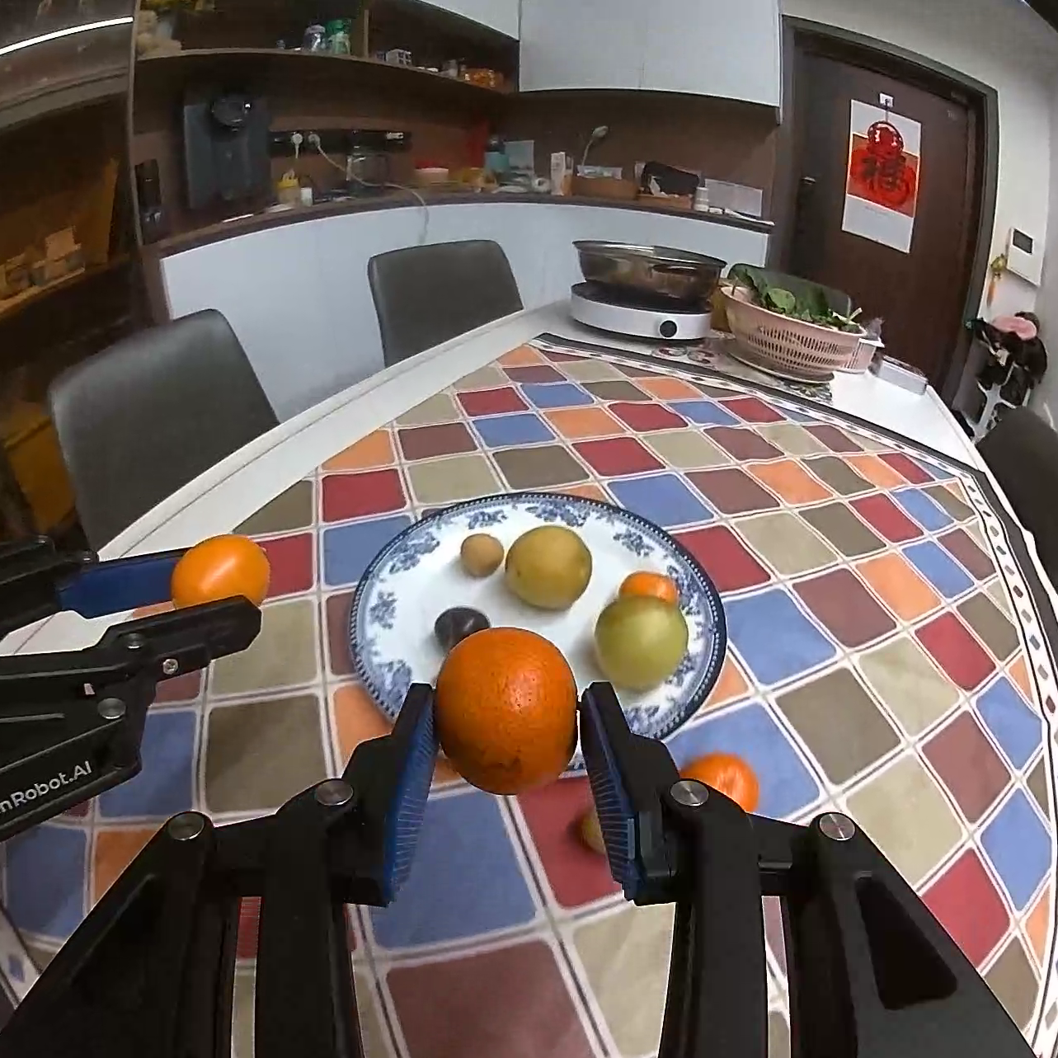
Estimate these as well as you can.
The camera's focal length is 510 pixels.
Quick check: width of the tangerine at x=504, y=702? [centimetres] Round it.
3 cm
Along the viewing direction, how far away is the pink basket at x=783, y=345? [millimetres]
614 mm
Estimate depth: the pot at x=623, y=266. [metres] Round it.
0.70 m
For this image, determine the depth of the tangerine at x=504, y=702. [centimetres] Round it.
10 cm
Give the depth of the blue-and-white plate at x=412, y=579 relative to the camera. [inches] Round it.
12 in
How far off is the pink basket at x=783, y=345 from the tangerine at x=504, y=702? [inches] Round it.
29 in
